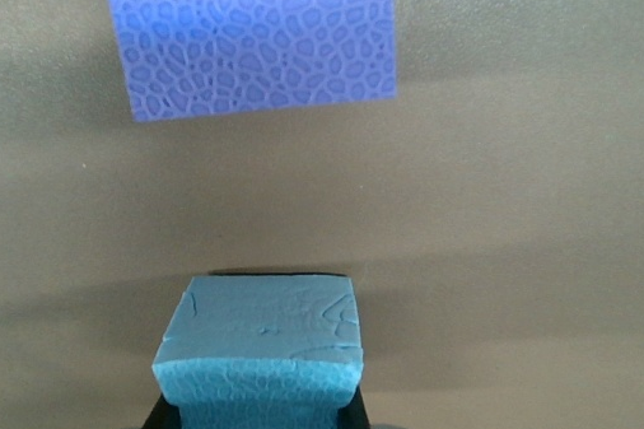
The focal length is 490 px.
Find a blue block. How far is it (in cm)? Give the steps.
Location: (239, 14)
Edges: (114, 20), (392, 11)
Apparent size = sqrt((392 - 114)**2 + (20 - 11)**2) = 278 px
True size ~ 7.2 cm
Distance = focal length * true size / apparent size = 490 * 7.2 / 278 = 12.7 cm
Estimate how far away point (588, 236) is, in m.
0.181
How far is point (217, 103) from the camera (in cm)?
13.2
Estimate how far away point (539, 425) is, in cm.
21.5
